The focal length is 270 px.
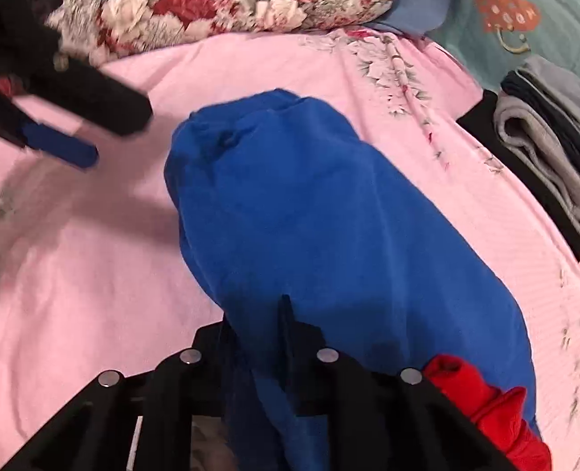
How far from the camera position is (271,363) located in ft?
0.33

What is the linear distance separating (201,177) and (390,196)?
107 millimetres

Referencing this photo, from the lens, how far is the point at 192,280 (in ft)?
0.45

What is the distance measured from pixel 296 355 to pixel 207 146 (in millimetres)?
114

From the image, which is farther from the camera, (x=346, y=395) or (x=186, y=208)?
(x=186, y=208)

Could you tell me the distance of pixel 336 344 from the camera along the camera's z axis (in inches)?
4.69

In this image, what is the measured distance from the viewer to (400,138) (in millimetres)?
250

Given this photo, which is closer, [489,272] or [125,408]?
[125,408]

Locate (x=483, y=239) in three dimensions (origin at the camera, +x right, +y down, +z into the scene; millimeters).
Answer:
(180, 4, 208)

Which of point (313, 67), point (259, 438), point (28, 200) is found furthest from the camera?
point (313, 67)

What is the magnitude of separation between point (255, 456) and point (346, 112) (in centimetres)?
28.5

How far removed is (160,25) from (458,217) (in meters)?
0.40

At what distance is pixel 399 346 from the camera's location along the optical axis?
0.409ft

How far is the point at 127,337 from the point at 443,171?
0.954ft

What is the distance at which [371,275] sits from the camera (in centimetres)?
13.3

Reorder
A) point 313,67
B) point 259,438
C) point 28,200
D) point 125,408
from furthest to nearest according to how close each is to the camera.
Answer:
point 313,67
point 28,200
point 259,438
point 125,408

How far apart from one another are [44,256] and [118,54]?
11.15 inches

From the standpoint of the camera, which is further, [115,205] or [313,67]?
[313,67]

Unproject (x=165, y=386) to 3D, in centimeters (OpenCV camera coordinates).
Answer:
(-3.3, 4.1, 6.0)

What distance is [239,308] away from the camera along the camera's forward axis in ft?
0.35

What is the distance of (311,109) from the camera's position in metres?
0.16

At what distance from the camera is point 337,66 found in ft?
1.01

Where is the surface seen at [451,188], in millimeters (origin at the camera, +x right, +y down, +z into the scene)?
(158, -44, 230)
